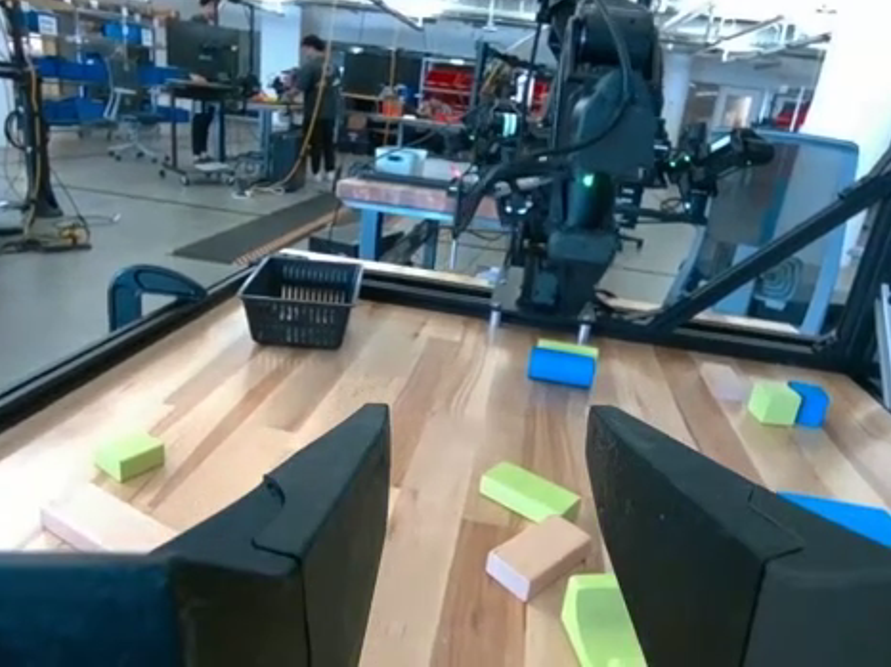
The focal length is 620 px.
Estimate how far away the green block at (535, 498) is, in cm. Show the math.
True size ≈ 6.4 cm
Edges: (486, 473), (573, 517)
Size in pixels = √((573 - 486)² + (517 - 473)²) = 97 px
Distance from the camera = focal length · true size / size in pixels = 620 · 6.4 / 97 = 40.9 cm
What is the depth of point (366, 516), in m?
0.081
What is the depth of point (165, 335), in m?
0.611
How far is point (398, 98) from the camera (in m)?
3.888
